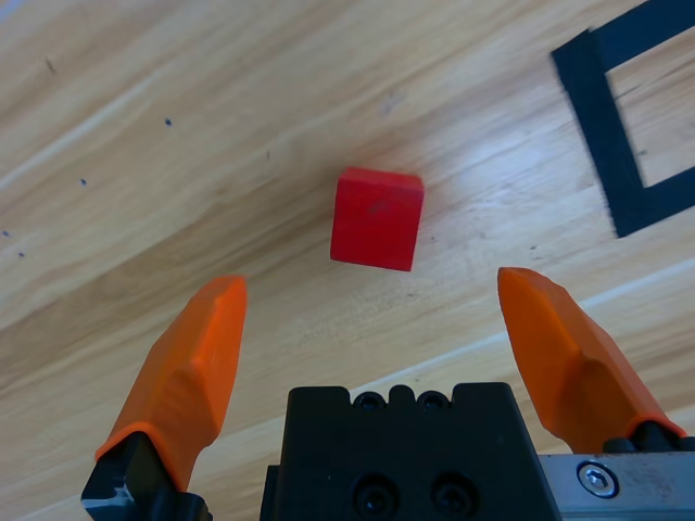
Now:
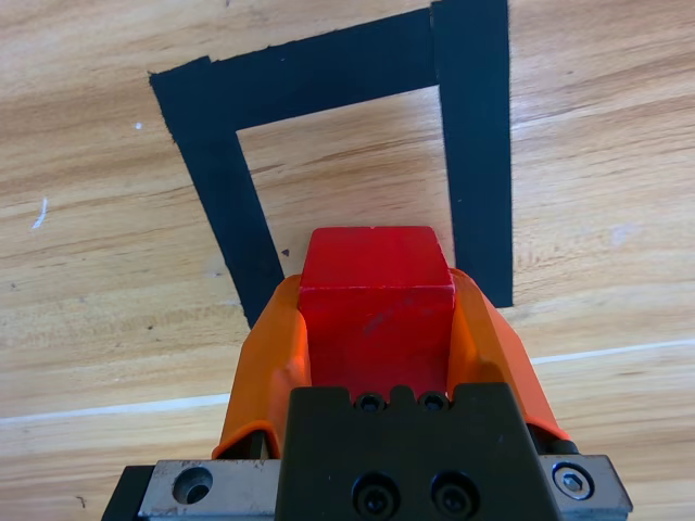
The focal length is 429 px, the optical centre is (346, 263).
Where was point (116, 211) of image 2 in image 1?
[518, 155]
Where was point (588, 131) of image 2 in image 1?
out of view
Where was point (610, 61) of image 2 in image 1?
out of view
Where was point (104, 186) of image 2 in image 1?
[511, 138]
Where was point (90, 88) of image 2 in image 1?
[510, 72]
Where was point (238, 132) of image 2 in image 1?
[608, 72]
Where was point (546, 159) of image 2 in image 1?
out of view
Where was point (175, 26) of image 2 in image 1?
[569, 16]
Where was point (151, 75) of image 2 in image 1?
[551, 51]
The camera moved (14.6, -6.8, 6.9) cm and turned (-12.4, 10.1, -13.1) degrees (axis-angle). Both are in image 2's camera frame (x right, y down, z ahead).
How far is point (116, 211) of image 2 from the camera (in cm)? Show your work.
Match in image 1: (518, 155)
Lens distortion: small
With the camera's turn undone = (518, 155) rotated by (12.4, -10.1, 13.1) degrees = (475, 95)
Parallax in x = 475 − 116 = 359 px
Pixels from centre = 475 − 346 = 129 px
Depth = (focal length × move right − pixels from centre × move ahead) / parallax = (429 × 14.6 − 129 × 6.9) / 359 = (6263.4 − 890.1) / 359 = 5373.3 / 359 = 15.0 cm
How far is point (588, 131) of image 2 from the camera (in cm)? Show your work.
Match in image 1: out of view, so can't triangulate
Depth ≈ 12.7 cm
